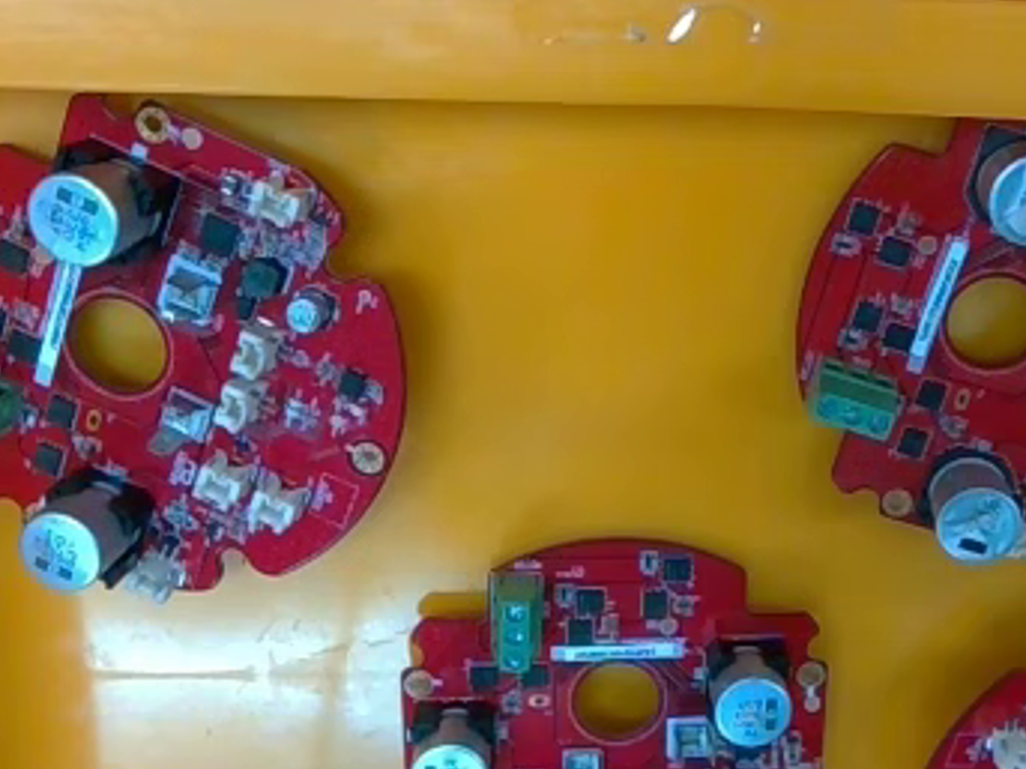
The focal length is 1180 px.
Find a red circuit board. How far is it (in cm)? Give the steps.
Position in the image: (602, 602)
Endpoints: (405, 727), (824, 727)
Size in the image = 824 - 405 = 419 px
Physical size ~ 9.0 cm
Depth = focal length * physical size / size in the image = 1180 * 9.0 / 419 = 25.3 cm
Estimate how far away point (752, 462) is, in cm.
24.2
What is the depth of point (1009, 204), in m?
0.201
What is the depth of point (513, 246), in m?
0.221
